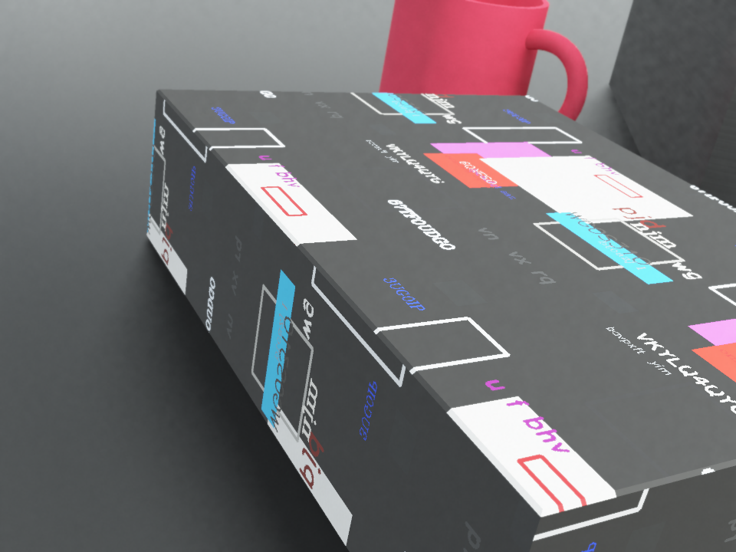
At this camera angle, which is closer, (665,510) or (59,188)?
(665,510)

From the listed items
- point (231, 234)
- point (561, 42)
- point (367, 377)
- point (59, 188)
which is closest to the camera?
point (367, 377)

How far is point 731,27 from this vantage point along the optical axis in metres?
0.416

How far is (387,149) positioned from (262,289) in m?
0.077

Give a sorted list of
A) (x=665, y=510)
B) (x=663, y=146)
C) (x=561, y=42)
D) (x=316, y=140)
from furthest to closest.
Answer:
(x=663, y=146) > (x=561, y=42) > (x=316, y=140) > (x=665, y=510)

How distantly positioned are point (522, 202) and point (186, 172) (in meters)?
0.106

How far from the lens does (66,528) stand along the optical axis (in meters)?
0.206

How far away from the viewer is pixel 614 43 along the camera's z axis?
847 millimetres

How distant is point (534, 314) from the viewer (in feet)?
0.696

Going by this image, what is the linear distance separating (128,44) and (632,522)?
484 millimetres

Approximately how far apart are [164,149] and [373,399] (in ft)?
0.498

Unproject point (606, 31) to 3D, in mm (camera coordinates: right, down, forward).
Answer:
(233, -238, 898)

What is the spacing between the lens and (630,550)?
17.0cm

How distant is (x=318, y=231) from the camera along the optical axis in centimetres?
23.3

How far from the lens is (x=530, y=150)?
0.323 m

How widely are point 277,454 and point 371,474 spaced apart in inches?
1.88

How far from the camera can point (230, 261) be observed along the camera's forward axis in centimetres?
26.6

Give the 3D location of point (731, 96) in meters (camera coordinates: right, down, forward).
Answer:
(0.156, -0.077, 0.395)

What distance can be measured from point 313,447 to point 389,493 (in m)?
0.036

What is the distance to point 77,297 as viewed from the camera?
0.294 meters

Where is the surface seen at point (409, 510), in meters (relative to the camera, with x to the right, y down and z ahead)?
(0.008, 0.048, 0.187)

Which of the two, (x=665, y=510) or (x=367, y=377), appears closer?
(x=665, y=510)
